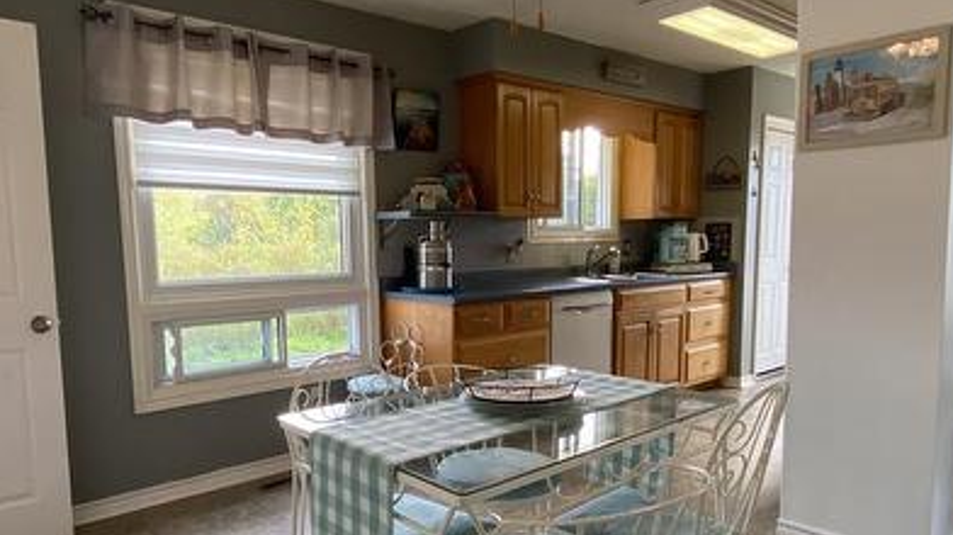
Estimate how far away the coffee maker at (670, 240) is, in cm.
526.2
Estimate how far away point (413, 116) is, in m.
3.846
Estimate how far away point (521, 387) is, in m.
1.886
